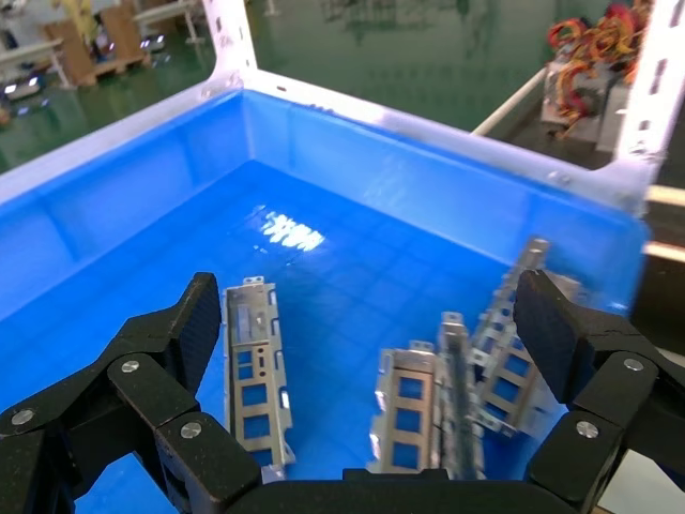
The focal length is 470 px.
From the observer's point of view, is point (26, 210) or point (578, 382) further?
point (26, 210)

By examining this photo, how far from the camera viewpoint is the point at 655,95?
0.36m

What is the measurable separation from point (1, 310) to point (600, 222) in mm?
418

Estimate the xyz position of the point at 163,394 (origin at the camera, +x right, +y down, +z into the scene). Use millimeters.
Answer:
(-38, 29, 97)

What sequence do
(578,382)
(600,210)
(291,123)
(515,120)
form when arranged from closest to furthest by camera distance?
1. (578,382)
2. (600,210)
3. (291,123)
4. (515,120)

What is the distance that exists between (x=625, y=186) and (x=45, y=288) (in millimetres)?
483

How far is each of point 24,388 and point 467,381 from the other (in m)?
0.27

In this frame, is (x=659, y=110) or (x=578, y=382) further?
(x=659, y=110)

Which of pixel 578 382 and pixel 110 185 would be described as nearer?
pixel 578 382

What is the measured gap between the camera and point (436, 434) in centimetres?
23.9

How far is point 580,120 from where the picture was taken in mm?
1126

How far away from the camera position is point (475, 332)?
0.924 feet

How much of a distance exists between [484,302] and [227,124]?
11.04 inches

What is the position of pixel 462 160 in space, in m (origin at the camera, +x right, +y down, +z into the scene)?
(0.089, -0.072, 0.347)

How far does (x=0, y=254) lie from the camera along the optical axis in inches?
12.42

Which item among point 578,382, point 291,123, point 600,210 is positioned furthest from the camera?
point 291,123

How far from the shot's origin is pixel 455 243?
0.38 metres

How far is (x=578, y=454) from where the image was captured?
0.08m

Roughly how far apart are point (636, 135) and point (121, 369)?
42.6 cm

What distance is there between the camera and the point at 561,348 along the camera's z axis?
12.7 cm

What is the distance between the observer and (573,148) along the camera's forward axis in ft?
3.67

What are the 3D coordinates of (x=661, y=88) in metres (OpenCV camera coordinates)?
(0.244, -0.129, 0.356)

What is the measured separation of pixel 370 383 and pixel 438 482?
0.21m
